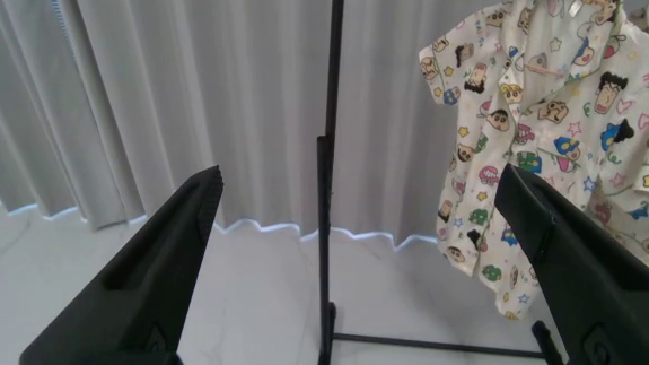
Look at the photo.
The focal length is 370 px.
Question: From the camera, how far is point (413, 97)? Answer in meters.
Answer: I'd estimate 1.29 metres.

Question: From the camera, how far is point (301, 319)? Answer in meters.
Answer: I'd estimate 1.23 metres.

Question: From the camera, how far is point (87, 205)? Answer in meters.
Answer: I'd estimate 1.54 metres.

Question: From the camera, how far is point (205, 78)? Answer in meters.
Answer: I'd estimate 1.31 metres.

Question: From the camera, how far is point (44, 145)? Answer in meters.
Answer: I'd estimate 1.50 metres.

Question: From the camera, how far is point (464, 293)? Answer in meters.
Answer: I'd estimate 1.33 metres.

